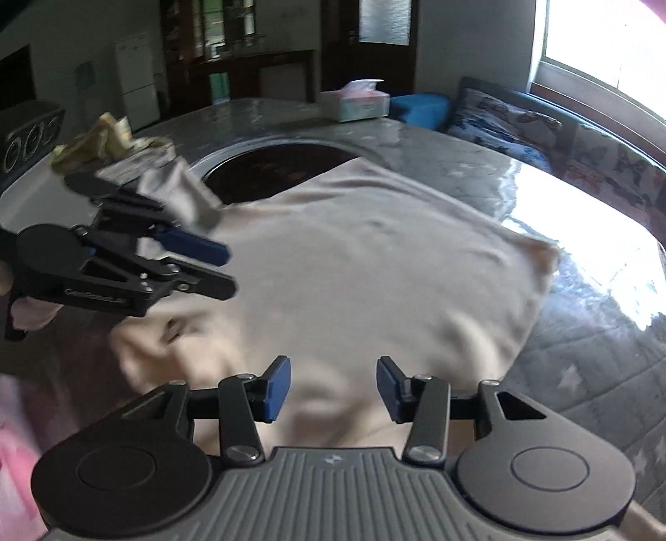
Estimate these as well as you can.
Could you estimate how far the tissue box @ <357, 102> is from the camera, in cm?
It's about 54.0 cm away.
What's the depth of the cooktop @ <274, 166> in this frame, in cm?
Approximately 41.1 cm.
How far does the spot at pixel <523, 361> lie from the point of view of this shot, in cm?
18.6 cm, roughly.
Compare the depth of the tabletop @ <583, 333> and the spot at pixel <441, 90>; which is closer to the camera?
The tabletop @ <583, 333>, it seems.
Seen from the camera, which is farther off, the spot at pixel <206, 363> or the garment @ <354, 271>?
It would be the garment @ <354, 271>.
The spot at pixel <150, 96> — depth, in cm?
It's about 306.6 cm away.
